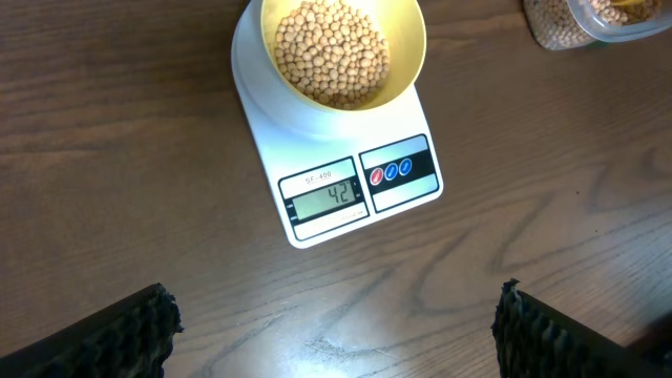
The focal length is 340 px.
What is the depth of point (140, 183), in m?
0.275
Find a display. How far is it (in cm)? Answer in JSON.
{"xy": [328, 198], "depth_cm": 29.0}
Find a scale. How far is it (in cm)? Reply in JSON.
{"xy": [351, 163], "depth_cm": 29.4}
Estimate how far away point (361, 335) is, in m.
0.307
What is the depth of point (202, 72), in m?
0.292
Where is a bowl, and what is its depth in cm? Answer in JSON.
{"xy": [400, 20], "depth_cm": 26.5}
